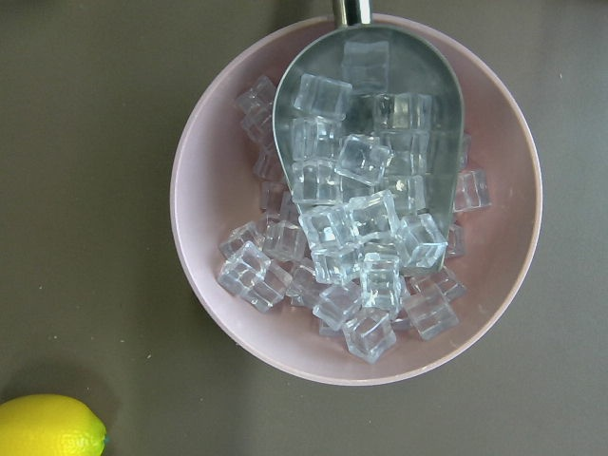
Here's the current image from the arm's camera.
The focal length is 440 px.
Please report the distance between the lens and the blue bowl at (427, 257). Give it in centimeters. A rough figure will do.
I can't spot any blue bowl.
Which one is less deep in the scene, the point at (345, 412) or the metal scoop at (310, 70)?
The metal scoop at (310, 70) sits closer.
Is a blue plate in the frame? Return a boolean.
false
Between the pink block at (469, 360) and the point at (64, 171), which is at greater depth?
This photo doesn't show any pink block.
